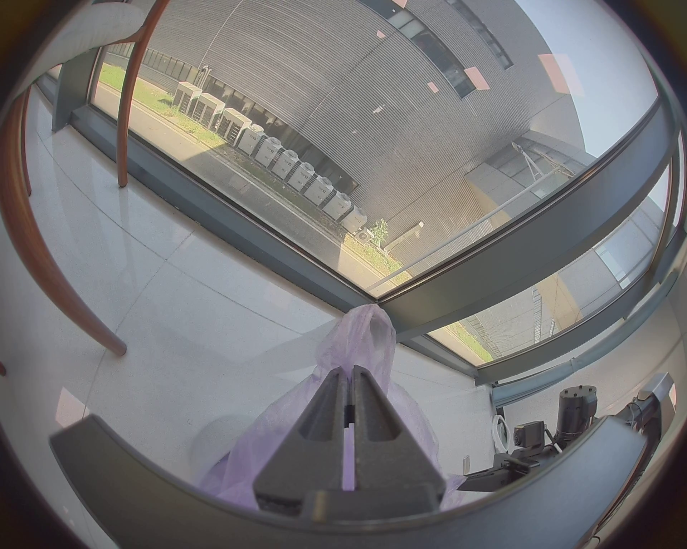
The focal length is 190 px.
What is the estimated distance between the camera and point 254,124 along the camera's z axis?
15.03 inches

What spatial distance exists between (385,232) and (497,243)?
322 millimetres

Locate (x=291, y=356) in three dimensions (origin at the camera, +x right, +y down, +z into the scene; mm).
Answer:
(-129, 201, 424)

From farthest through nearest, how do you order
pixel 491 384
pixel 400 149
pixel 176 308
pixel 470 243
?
pixel 491 384
pixel 470 243
pixel 400 149
pixel 176 308

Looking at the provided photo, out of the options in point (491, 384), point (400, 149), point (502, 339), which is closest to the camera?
point (400, 149)

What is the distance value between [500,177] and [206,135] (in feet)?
2.678

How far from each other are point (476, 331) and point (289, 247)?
40.56 inches

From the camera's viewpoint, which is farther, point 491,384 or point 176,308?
point 491,384

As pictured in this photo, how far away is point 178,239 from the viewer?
0.346 meters

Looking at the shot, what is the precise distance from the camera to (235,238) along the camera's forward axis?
433 mm

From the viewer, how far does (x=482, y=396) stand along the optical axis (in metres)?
1.290

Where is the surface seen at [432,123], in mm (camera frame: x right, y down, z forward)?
(193, -328, 310)

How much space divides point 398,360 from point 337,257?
0.491m

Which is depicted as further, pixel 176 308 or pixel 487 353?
pixel 487 353

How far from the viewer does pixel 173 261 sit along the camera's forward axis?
0.320 m

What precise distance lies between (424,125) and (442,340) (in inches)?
39.56

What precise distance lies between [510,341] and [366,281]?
1206mm

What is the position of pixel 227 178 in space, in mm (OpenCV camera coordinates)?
(-321, -265, 429)

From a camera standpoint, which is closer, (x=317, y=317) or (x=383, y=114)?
(x=383, y=114)

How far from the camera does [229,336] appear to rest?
34.7 centimetres

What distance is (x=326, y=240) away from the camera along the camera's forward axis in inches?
21.62

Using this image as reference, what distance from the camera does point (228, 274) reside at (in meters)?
0.407

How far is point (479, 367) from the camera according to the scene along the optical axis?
129.9 cm
